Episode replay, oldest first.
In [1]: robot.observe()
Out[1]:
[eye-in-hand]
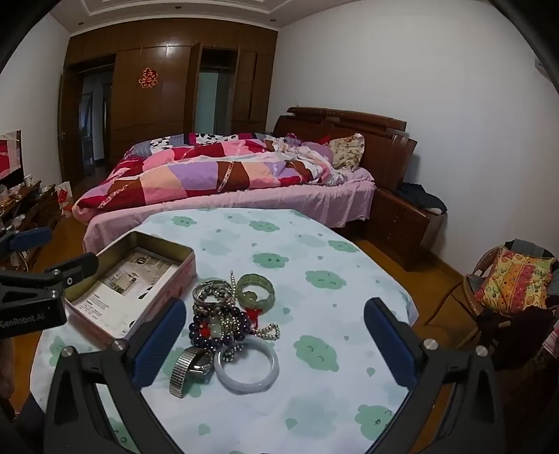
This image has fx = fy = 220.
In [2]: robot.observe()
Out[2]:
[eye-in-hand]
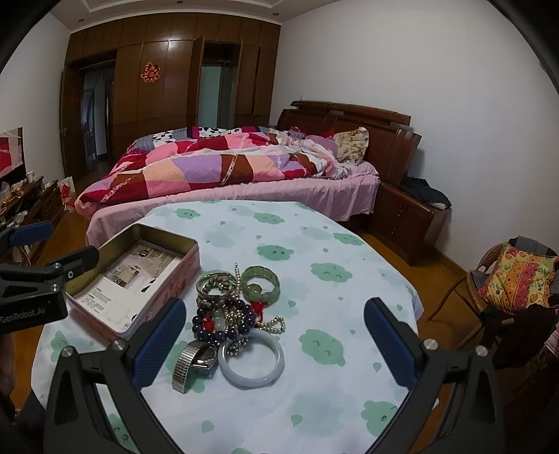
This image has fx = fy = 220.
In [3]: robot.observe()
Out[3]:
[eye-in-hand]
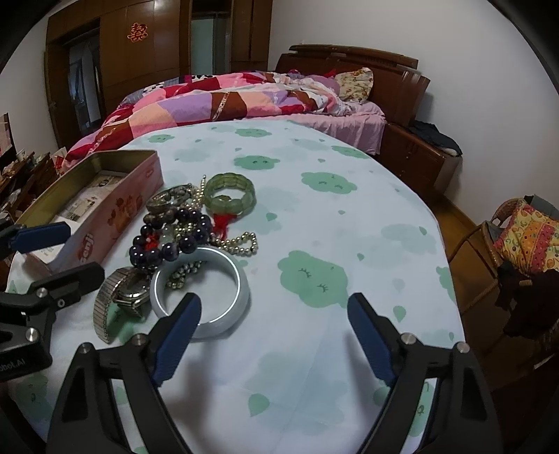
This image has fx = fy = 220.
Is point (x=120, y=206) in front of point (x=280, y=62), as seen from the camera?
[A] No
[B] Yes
B
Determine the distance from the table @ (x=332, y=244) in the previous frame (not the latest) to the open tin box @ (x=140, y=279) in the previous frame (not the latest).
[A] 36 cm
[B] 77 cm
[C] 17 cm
A
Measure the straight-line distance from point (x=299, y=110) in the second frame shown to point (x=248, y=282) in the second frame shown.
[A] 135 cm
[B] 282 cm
B
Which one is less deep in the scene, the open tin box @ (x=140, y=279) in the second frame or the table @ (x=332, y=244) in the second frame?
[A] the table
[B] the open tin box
B
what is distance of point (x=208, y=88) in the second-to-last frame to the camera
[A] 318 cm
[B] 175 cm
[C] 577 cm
A
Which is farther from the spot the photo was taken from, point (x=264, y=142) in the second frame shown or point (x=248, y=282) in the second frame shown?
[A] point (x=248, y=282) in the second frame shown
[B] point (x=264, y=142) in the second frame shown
B
